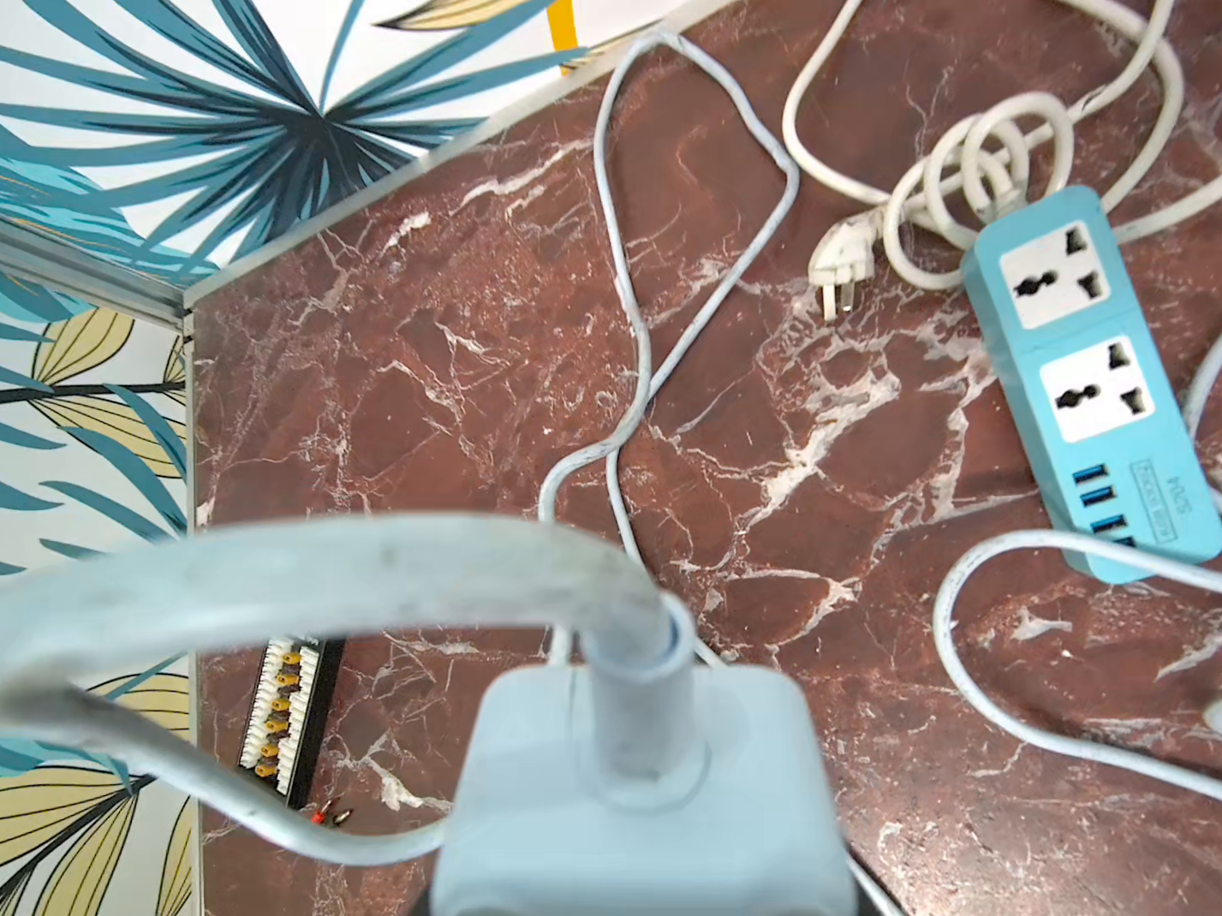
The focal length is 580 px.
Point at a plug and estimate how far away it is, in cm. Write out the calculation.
Location: (844, 254)
Endpoints: (810, 259), (875, 268)
Span in the image = sqrt((875 - 810)**2 + (268 - 259)**2) = 66 px
Physical span ~ 3.4 cm
Depth = focal length * physical span / span in the image = 580 * 3.4 / 66 = 29.9 cm
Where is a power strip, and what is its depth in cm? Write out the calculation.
Location: (1050, 287)
Endpoints: (1022, 209), (1146, 550)
Span in the image = sqrt((1146 - 1022)**2 + (550 - 209)**2) = 363 px
Physical span ~ 14.8 cm
Depth = focal length * physical span / span in the image = 580 * 14.8 / 363 = 23.6 cm
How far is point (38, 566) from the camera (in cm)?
50.9
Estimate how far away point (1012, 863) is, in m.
0.28
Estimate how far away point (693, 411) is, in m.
0.37
